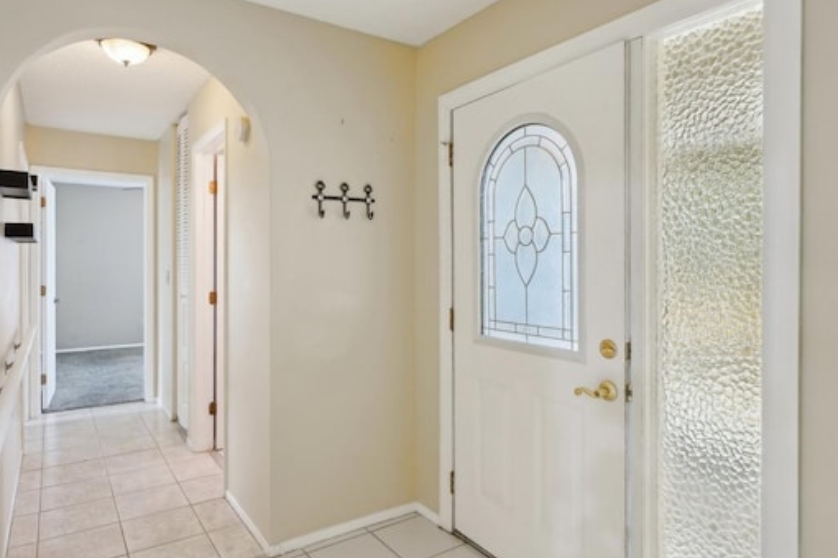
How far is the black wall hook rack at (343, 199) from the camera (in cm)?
257.2
